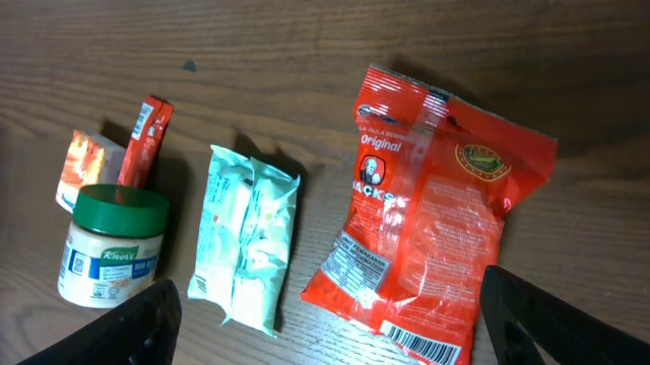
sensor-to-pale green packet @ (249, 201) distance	22.9cm.
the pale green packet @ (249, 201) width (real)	6.8cm.
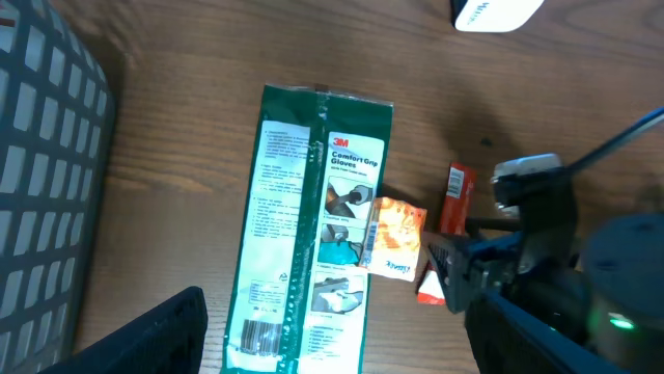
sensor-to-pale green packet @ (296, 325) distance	32.2cm.
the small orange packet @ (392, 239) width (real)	5.5cm.
